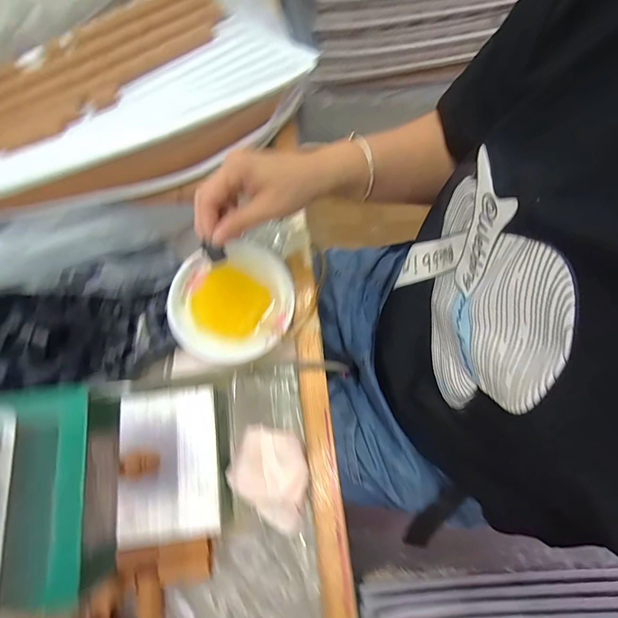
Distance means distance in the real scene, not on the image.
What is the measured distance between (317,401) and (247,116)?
0.343m

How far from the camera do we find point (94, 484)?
179 millimetres

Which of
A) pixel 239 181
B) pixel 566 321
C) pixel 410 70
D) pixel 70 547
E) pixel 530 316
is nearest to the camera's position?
pixel 70 547

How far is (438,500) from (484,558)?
0.249 m

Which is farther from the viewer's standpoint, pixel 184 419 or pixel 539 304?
pixel 184 419

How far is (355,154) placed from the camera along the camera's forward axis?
0.342 metres

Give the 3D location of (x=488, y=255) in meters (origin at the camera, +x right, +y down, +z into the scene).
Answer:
(0.123, -0.036, 0.254)

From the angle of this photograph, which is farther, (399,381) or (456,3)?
(456,3)

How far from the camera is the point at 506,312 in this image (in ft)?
0.767

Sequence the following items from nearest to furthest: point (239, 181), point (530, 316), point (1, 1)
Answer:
point (530, 316), point (239, 181), point (1, 1)

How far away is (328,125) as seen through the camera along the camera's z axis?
839mm

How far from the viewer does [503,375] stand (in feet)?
0.778

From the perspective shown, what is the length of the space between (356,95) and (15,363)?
782 millimetres

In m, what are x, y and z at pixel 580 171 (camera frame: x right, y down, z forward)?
(0.136, -0.069, 0.186)

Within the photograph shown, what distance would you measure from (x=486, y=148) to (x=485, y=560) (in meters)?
0.582

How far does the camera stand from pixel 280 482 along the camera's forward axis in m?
0.351

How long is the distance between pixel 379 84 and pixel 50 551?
91.2 centimetres

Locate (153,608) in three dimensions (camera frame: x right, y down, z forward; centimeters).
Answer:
(-13.7, 26.4, 32.7)

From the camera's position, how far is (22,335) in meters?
0.353

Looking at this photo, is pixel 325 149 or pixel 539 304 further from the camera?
pixel 325 149

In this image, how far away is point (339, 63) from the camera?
74.4 cm

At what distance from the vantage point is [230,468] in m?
0.360

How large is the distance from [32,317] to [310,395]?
0.926 feet
